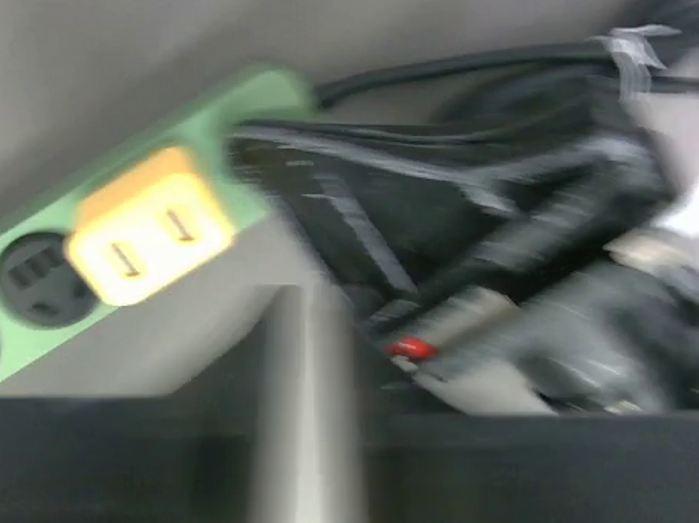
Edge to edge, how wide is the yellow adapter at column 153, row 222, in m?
0.043 m
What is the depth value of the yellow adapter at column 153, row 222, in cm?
16.4 cm
